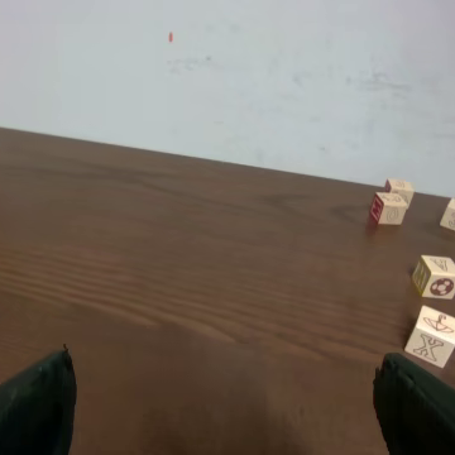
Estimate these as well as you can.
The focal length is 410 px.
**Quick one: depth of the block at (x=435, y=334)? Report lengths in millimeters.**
306 mm.

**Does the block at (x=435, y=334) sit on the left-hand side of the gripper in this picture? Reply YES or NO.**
NO.

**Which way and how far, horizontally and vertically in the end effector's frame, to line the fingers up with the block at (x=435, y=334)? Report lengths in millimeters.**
157 mm right and 134 mm down.

